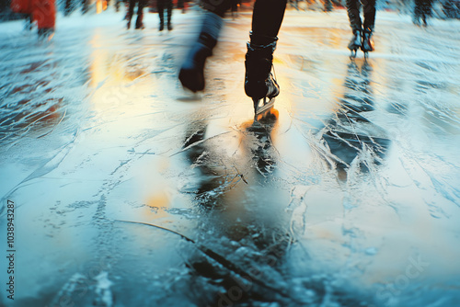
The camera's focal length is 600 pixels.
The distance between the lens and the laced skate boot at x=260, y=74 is 2.18 metres.
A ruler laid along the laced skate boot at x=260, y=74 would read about 0.29 metres.
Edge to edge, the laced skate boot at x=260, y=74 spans 0.10 metres.
